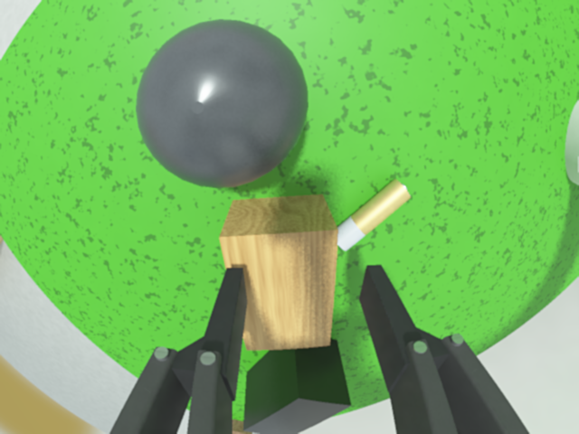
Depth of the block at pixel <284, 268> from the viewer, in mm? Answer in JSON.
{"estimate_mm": 119}
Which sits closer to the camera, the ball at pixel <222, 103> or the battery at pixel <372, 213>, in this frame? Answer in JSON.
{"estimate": "ball"}
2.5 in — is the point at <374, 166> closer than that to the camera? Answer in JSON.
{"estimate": false}
